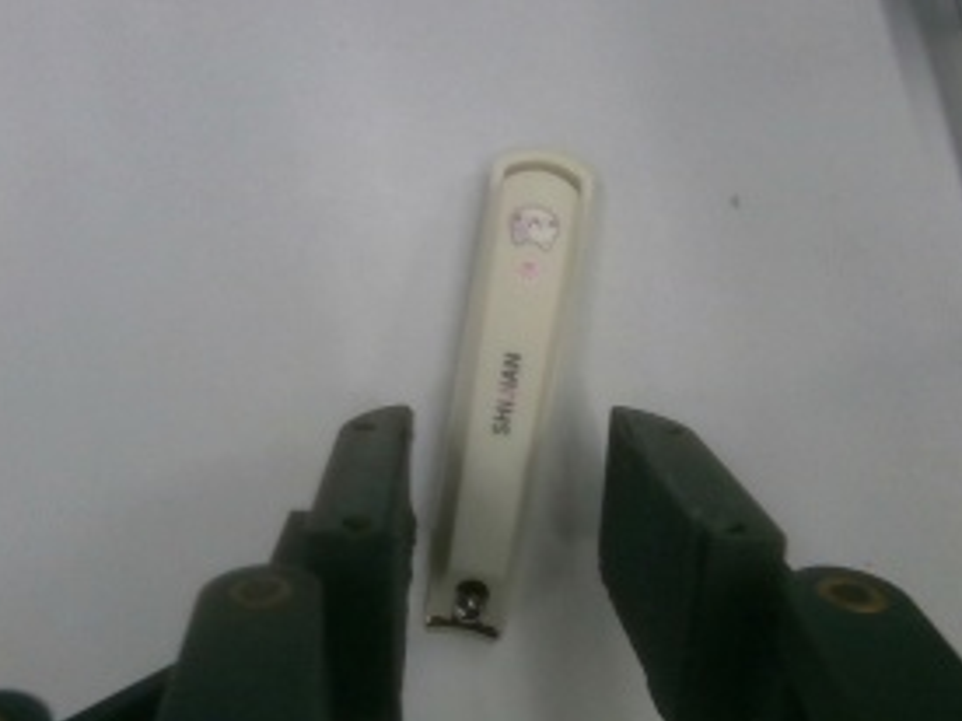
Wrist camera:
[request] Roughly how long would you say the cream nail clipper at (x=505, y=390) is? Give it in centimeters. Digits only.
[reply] 7.2
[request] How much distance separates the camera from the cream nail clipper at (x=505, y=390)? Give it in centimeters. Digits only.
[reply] 10.9
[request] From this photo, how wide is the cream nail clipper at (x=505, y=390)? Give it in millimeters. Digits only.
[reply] 14
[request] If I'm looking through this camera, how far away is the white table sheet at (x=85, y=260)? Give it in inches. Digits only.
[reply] 4.7
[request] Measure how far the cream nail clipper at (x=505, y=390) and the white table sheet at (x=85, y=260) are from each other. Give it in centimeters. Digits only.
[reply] 6.8
